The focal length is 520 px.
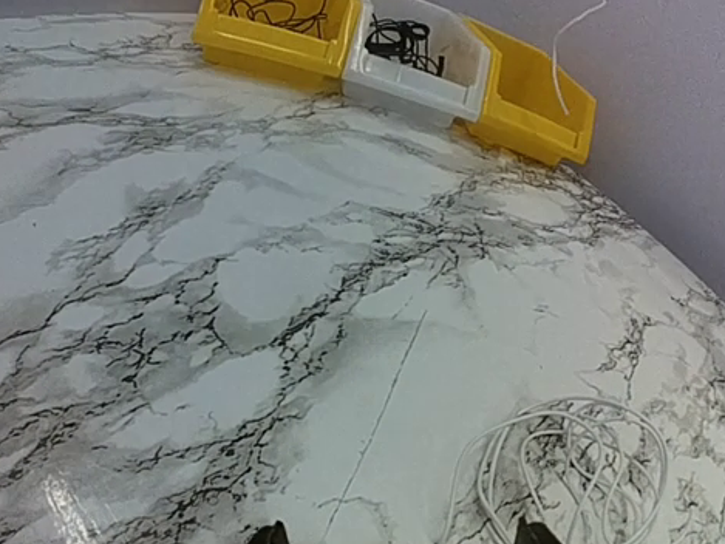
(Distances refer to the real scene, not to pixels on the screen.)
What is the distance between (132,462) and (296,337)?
87 mm

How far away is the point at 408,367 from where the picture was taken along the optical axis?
0.224 metres

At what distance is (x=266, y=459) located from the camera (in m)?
0.168

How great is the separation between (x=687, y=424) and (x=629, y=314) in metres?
0.092

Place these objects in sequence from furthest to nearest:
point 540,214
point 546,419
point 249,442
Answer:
point 540,214 > point 546,419 > point 249,442

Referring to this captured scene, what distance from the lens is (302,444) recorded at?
0.178 meters

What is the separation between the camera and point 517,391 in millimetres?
234

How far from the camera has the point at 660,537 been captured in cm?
19.1

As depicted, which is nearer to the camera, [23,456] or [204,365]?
[23,456]

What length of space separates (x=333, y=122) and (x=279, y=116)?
0.141 feet

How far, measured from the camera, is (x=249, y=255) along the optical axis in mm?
241

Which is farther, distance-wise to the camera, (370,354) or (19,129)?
(19,129)

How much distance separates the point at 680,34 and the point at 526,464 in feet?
1.561

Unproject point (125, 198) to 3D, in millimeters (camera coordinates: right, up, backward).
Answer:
(-117, 36, -239)

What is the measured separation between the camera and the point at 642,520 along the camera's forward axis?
0.197 meters

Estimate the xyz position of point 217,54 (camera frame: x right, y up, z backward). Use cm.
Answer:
(-11.8, 17.3, -38.3)

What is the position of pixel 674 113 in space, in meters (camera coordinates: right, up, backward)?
(0.322, 0.167, -0.458)

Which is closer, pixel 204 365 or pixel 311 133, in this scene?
pixel 204 365

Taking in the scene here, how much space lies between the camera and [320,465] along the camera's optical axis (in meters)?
0.174

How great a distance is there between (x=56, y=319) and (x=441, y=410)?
0.159 m

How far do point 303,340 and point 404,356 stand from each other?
45 mm

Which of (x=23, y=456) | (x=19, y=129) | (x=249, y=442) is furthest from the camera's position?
(x=19, y=129)

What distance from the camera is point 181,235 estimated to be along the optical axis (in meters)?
0.235
